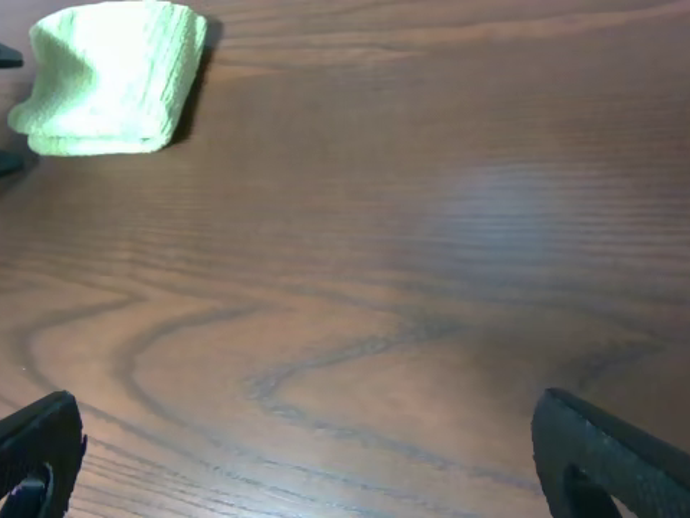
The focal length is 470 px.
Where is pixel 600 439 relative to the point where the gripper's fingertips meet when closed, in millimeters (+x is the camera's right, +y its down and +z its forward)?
(51, -5, -15)

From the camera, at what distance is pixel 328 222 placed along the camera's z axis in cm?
27.6

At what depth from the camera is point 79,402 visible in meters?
0.273

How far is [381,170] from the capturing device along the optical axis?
28.0 cm

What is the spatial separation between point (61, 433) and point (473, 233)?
0.692 ft

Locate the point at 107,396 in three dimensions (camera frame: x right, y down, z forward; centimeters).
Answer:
(-14.4, 8.3, 26.9)

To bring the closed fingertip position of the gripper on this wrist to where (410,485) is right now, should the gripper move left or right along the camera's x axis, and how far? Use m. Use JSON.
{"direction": "right", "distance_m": 0.038}

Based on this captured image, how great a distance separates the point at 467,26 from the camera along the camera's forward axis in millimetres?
305

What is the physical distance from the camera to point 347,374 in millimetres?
238

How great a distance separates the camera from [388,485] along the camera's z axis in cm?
21.4

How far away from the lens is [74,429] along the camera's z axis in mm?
89

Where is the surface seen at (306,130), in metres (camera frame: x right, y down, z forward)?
(-0.026, -0.085, 0.308)

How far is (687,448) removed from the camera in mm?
194

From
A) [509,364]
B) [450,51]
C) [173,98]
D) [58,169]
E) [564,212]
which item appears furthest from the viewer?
[58,169]

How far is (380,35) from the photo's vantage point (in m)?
0.323

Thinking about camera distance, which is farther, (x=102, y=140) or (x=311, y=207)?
(x=102, y=140)

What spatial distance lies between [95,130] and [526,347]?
32.5cm

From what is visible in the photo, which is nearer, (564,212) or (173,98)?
(564,212)

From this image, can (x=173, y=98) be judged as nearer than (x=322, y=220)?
No

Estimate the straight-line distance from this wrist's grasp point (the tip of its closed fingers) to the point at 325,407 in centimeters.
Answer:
14.6

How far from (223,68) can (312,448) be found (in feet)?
0.932

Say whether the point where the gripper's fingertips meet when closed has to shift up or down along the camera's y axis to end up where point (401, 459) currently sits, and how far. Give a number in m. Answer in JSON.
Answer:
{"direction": "down", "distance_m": 0.058}

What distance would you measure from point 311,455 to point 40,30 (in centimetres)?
39.8

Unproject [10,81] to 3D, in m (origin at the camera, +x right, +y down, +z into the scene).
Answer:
(-0.340, -0.181, 0.438)

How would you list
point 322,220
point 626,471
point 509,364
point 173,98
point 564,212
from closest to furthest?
point 626,471 < point 509,364 < point 564,212 < point 322,220 < point 173,98

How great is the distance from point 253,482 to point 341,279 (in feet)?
0.371

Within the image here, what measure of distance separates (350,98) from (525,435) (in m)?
0.220
